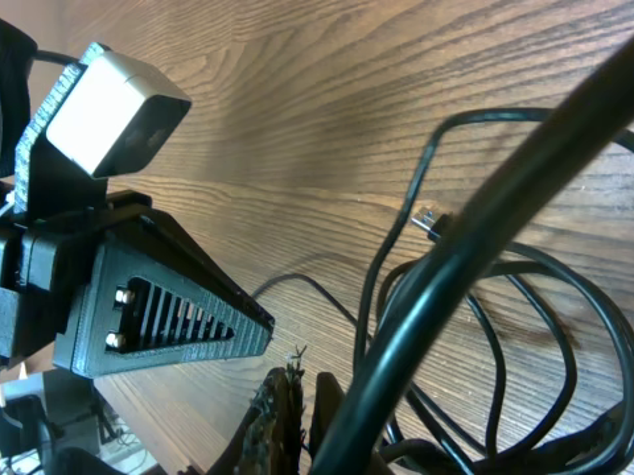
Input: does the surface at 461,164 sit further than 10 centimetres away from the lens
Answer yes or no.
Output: Yes
